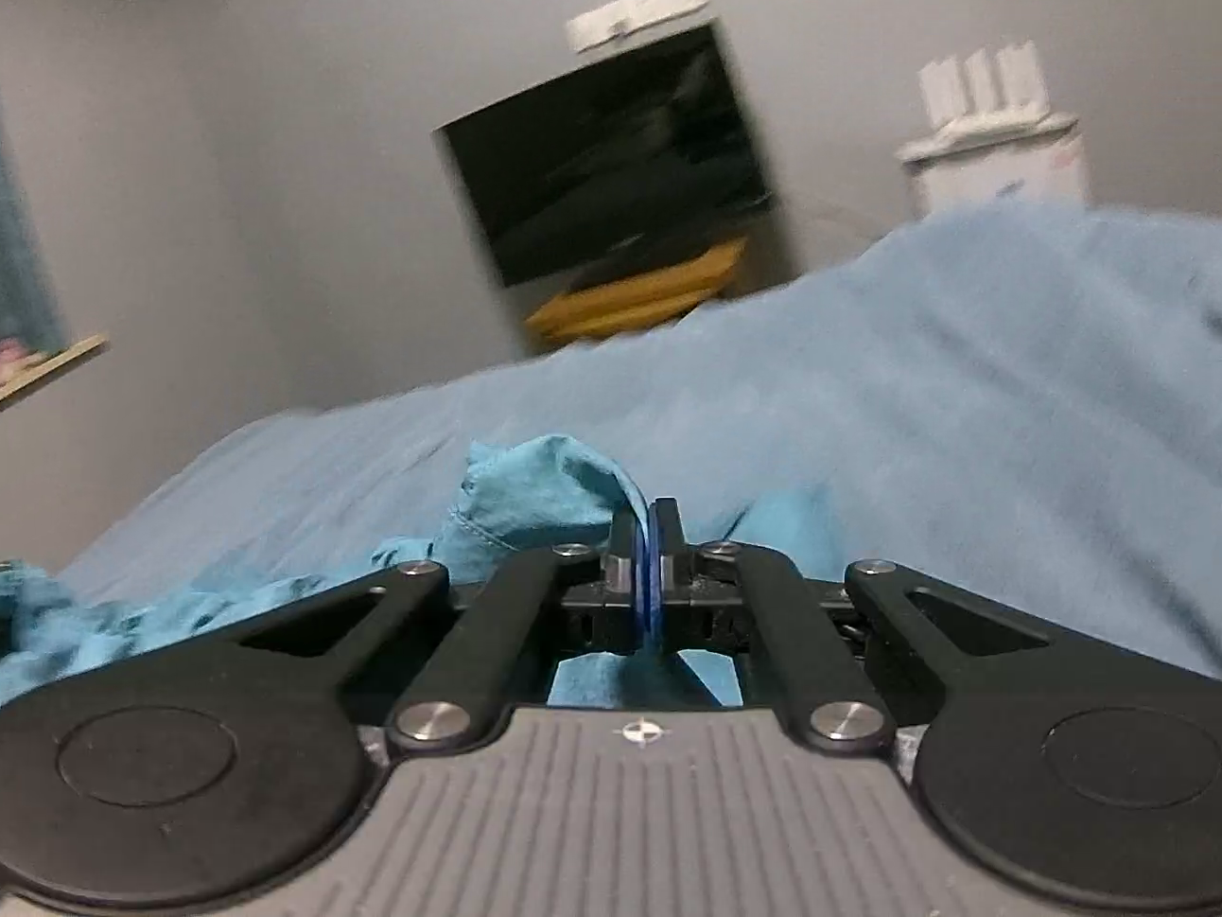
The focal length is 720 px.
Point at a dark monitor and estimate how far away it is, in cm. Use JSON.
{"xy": [634, 146], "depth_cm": 182.1}
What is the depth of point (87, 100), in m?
1.89
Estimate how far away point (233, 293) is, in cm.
242.6
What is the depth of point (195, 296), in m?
2.26
